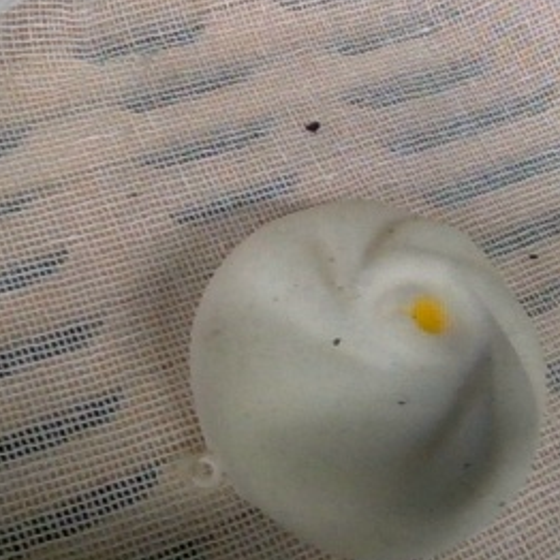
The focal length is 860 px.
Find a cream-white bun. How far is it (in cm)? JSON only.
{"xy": [368, 368], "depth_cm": 11.7}
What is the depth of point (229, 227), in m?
0.162
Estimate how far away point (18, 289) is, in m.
0.147
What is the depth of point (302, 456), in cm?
11.7
